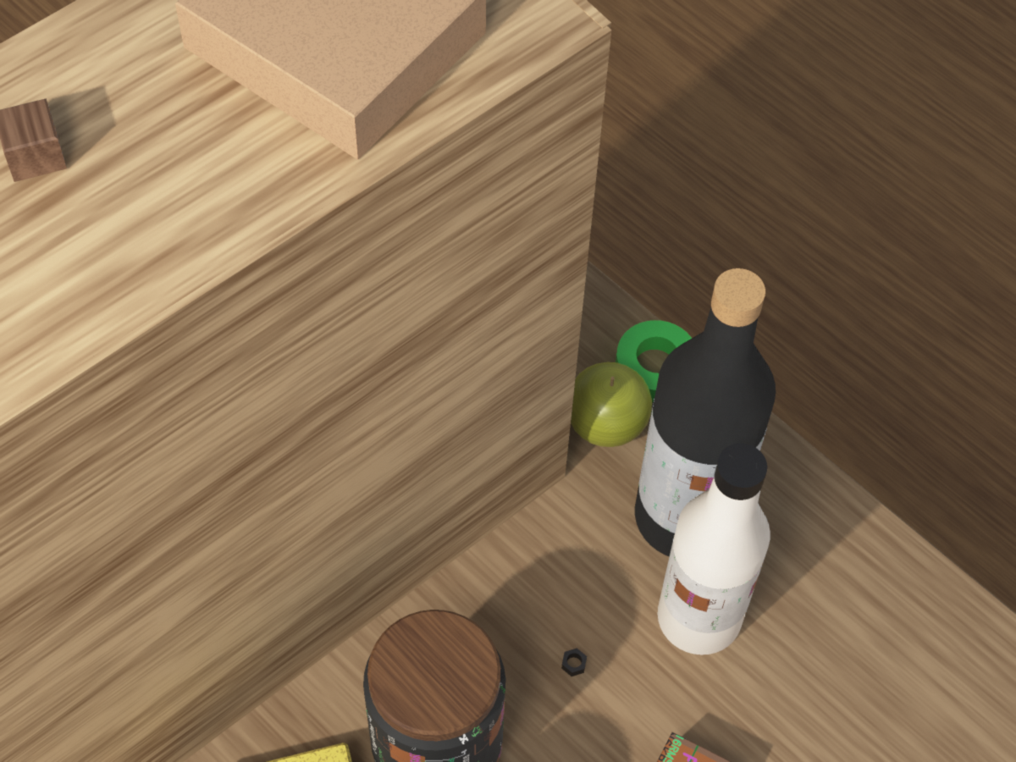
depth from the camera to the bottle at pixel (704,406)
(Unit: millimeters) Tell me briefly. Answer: 1158 mm from the camera.
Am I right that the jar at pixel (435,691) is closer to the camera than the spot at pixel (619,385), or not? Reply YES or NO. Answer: YES
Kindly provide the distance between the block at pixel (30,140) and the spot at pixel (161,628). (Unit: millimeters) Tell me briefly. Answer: About 335 mm.
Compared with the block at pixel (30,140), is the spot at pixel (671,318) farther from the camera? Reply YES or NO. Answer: YES
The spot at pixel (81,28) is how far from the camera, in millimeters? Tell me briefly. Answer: Roughly 926 mm.
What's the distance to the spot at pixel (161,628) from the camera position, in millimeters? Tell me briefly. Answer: Its depth is about 1076 mm.
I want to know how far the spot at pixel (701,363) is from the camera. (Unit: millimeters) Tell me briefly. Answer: 1145 mm, roughly.
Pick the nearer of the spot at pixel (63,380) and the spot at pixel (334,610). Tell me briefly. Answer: The spot at pixel (63,380) is in front.
